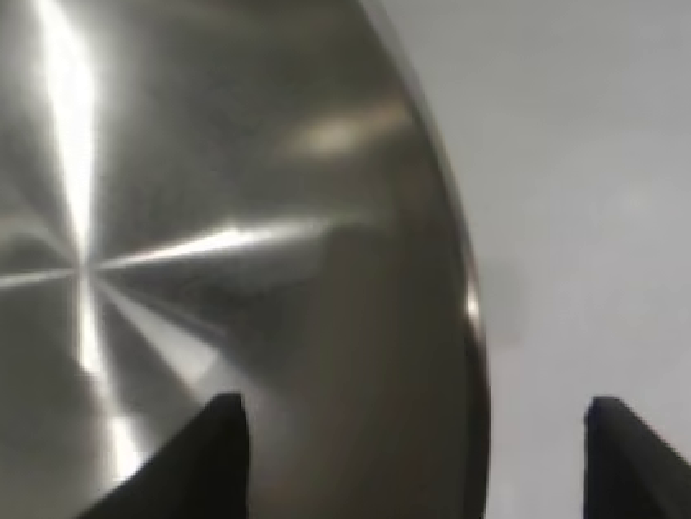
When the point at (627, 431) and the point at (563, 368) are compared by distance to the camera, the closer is the point at (627, 431).
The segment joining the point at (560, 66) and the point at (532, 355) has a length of 7.8 centimeters.
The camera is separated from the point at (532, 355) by 22.8 centimeters.
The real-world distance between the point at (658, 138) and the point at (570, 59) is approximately 3.1 centimeters.
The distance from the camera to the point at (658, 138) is 21.1 centimeters.
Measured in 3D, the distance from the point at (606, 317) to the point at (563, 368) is 1.8 centimeters.
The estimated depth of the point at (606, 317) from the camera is 22.1 centimeters.
